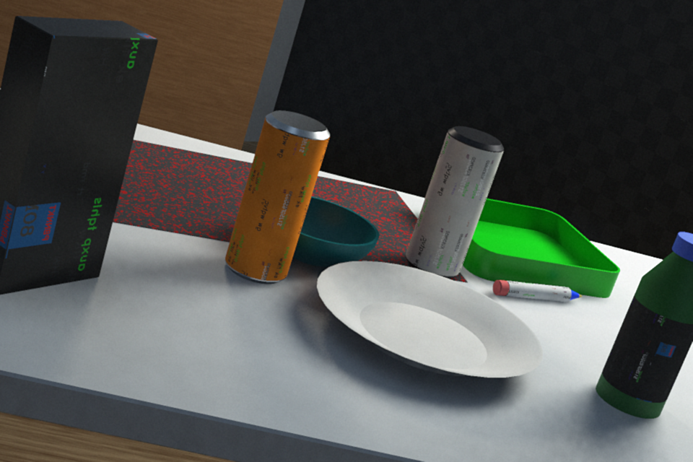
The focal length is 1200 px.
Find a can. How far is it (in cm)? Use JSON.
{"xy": [276, 196], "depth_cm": 94.2}
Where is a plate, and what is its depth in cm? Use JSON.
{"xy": [429, 320], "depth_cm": 99.7}
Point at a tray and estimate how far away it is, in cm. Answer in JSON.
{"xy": [538, 243], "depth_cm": 128.3}
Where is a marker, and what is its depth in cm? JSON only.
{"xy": [533, 291], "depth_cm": 111.9}
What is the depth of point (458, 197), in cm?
107.1
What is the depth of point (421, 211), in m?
1.099
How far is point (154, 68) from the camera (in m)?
2.507
